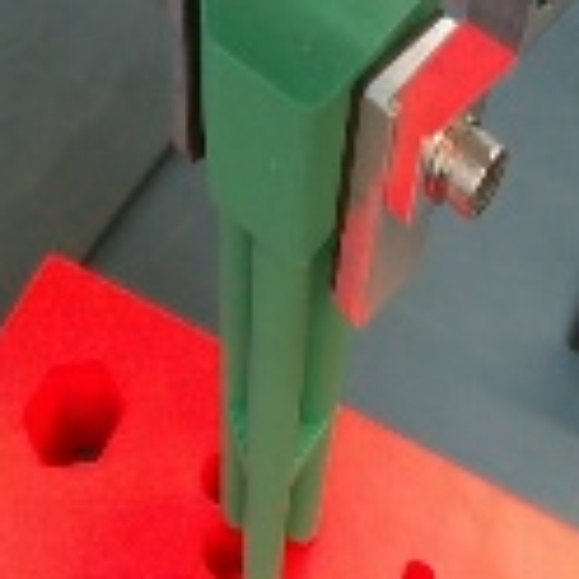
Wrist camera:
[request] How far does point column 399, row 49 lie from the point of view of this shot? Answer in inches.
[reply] 4.9
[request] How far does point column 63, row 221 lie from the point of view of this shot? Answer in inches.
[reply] 13.3
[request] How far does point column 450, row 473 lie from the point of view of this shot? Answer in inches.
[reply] 9.9
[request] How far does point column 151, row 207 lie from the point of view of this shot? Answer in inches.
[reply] 14.5
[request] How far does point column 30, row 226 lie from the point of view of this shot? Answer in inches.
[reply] 12.8
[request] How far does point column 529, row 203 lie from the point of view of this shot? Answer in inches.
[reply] 15.2
